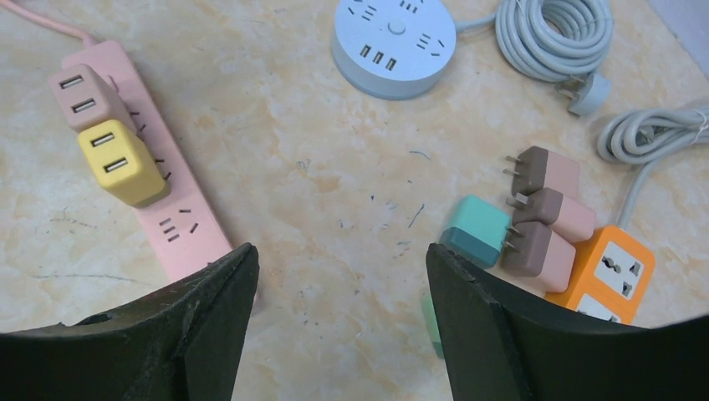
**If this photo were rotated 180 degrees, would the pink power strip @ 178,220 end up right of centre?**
Yes

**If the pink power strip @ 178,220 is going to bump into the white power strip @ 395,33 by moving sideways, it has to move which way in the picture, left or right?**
Right

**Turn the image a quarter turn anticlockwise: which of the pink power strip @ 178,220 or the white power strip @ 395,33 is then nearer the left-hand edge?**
The white power strip

